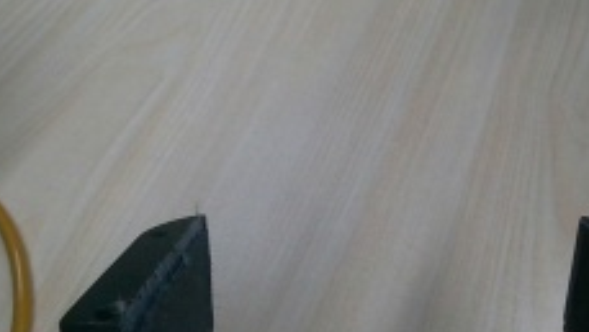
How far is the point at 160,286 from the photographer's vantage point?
3.16 inches

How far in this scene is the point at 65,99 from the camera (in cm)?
22.6

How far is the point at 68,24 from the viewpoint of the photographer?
0.252 meters

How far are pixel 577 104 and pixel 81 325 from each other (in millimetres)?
196

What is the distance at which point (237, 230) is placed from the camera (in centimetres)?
18.6

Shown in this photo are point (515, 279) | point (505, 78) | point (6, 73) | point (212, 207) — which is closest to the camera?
point (515, 279)

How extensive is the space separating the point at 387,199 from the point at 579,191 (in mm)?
67

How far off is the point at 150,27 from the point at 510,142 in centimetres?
15.5

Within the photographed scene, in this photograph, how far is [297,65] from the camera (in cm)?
22.8

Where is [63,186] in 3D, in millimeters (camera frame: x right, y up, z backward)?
(-80, -8, -202)

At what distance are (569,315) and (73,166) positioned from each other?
17.1 centimetres

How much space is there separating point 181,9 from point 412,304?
163mm

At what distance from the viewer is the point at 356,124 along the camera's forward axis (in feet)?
0.684

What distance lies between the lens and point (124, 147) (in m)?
0.210

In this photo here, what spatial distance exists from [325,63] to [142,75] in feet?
0.238

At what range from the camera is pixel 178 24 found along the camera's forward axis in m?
0.247

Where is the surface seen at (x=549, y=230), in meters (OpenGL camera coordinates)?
(0.084, -0.021, -0.176)

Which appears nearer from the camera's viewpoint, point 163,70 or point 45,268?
point 45,268

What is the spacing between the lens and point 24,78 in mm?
235

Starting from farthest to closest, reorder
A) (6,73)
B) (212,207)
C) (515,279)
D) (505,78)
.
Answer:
1. (6,73)
2. (505,78)
3. (212,207)
4. (515,279)

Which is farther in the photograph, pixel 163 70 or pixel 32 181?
pixel 163 70

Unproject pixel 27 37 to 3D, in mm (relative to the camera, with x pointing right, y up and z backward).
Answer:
(-111, 53, -249)

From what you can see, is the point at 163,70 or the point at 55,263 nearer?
the point at 55,263
